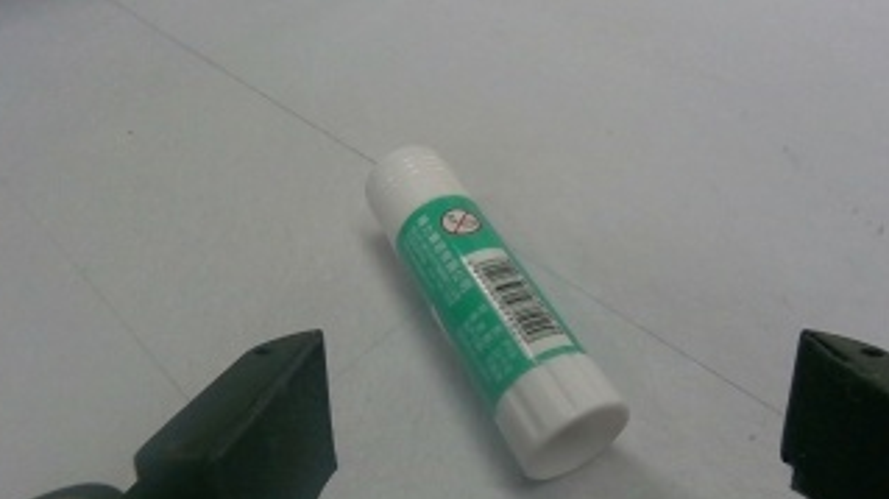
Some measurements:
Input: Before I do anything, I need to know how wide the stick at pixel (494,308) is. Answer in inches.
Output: The stick at pixel (494,308): about 0.9 inches.
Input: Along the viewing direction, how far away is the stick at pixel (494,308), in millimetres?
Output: The camera is 133 millimetres from the stick at pixel (494,308).
